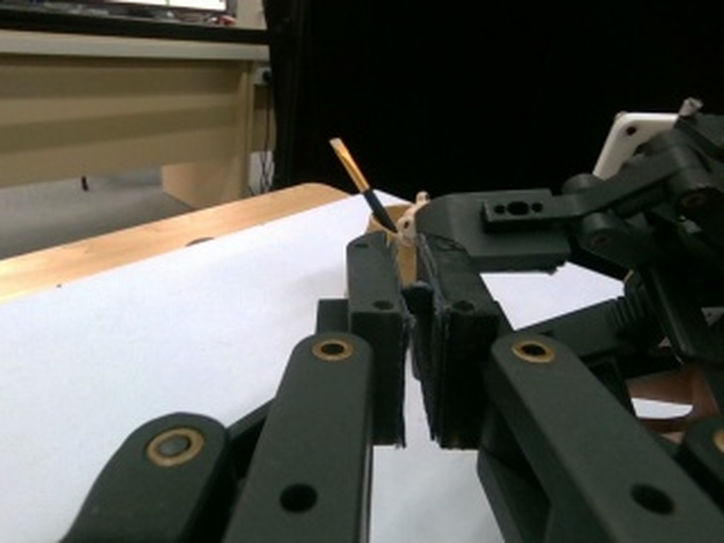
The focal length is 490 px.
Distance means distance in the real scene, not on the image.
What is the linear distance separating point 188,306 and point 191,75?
1475 millimetres

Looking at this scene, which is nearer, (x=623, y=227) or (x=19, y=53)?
(x=623, y=227)

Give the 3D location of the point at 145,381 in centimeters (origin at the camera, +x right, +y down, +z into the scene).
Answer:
(-12.7, 6.5, 28.6)

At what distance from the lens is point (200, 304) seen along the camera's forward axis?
0.362m

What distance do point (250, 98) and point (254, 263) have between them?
151.6cm

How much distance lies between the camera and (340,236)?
501 millimetres

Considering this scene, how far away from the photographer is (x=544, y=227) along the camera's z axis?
16.3 cm

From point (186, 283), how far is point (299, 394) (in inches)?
13.47

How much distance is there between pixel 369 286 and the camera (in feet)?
0.304

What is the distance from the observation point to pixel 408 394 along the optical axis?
1.012 feet

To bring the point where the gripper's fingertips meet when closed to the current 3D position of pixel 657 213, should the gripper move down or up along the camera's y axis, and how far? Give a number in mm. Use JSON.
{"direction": "up", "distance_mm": 20}

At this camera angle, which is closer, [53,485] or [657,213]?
[657,213]

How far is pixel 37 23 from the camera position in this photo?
0.935 meters

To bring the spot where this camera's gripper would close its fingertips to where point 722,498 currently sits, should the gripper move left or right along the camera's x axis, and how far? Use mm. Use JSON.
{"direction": "right", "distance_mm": 32}

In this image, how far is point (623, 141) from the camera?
7.71 inches

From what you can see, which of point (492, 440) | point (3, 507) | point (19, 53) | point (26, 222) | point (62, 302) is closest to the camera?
point (492, 440)

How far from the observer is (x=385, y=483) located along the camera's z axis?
0.248 meters

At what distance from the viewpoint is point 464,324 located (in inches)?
3.27

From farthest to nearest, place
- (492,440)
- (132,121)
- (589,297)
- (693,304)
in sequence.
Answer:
(132,121) > (589,297) > (693,304) > (492,440)

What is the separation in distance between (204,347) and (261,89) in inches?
65.41

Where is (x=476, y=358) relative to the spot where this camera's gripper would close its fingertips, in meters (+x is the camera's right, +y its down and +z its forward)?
(0.012, 0.013, -0.027)

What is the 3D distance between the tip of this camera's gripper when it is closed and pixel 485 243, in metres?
0.064

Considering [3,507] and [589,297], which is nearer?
[3,507]

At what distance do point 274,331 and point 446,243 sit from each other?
0.794 ft

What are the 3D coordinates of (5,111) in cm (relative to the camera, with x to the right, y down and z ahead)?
(-93.3, -41.8, 125.6)

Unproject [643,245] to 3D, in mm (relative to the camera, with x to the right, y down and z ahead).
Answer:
(88, -8, 155)

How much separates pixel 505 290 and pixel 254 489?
16.41 inches
